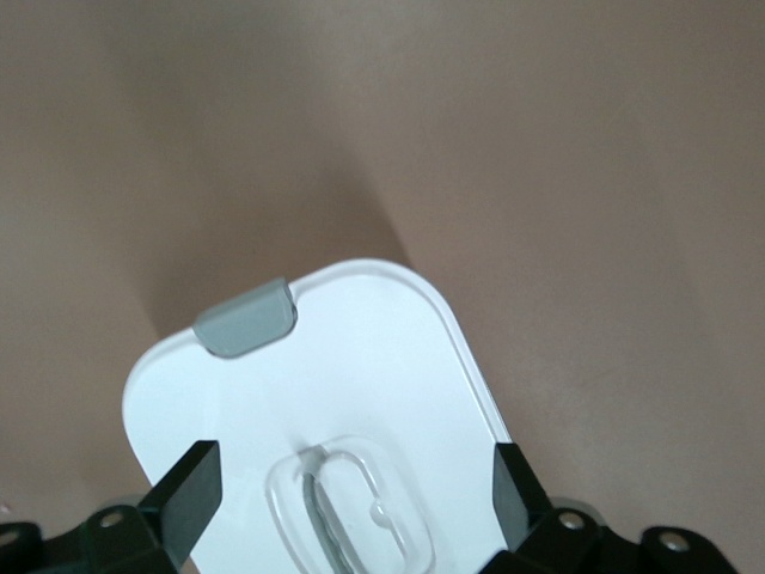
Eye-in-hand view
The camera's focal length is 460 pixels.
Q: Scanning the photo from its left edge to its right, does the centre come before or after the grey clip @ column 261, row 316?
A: after
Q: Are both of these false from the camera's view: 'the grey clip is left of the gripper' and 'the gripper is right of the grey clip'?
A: no
